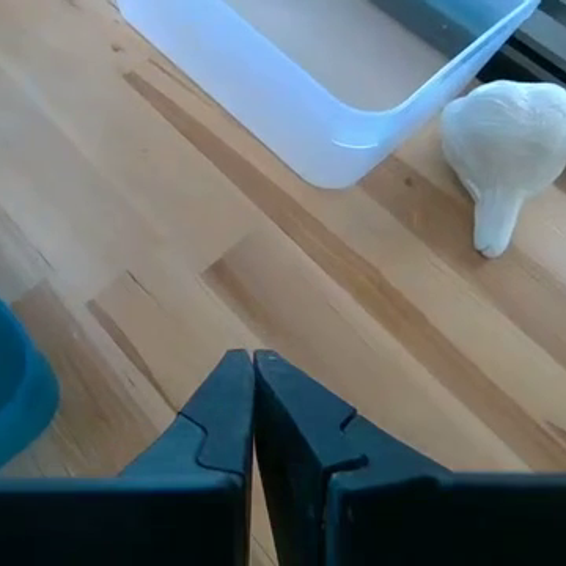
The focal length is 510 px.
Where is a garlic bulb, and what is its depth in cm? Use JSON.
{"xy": [508, 134], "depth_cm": 20.3}
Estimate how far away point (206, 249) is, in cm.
23.2
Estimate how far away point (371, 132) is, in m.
0.188
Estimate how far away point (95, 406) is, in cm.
20.6
